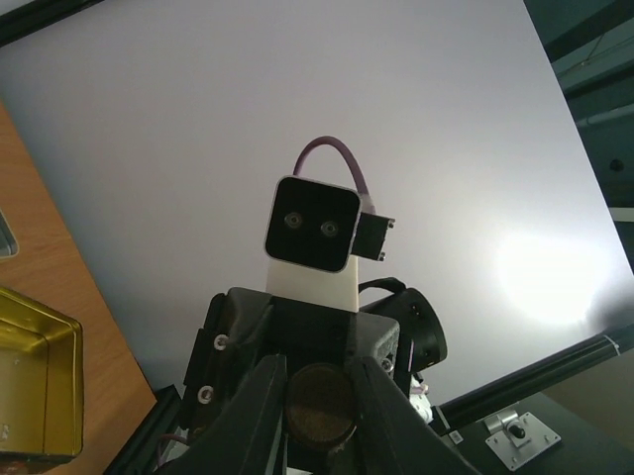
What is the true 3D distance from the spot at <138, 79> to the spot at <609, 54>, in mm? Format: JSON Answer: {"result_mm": 2856}
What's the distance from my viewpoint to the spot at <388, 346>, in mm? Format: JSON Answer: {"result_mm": 160}
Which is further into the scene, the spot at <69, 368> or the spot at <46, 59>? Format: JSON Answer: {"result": "spot at <46, 59>"}
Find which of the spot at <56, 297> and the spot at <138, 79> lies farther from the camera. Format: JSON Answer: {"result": "spot at <138, 79>"}
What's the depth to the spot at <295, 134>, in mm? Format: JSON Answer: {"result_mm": 740}
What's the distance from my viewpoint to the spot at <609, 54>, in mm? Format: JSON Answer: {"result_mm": 2381}
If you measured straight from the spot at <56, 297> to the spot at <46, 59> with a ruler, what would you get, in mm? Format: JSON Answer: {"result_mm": 459}
